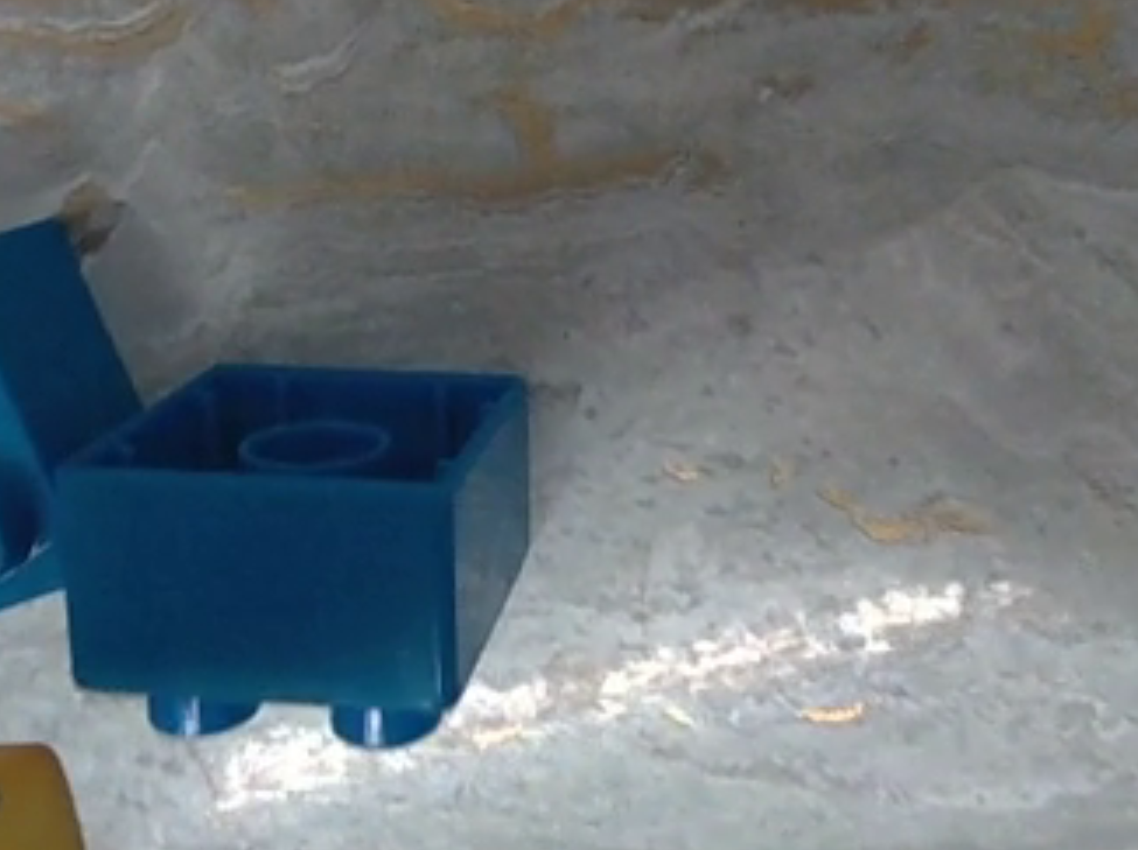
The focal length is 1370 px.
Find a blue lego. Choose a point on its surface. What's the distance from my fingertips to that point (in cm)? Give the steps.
Where the fingertips would meet: pixel (710, 805), depth ≈ 9.3 cm
Blue lego: pixel (295, 533), depth ≈ 10.4 cm
Forward = object depth - fingertip depth = 10.4 - 9.3 = 1.1 cm
Right of the fingertips ≈ -3.2 cm
Down from the fingertips ≈ -1.7 cm
Straight-line distance = √(forward² + right² + down²) = √(1.1² + (-3.2)² + (-1.7)²) = 3.8 cm
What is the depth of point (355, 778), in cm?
14.4
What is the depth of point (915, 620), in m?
0.136
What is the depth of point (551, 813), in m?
0.143
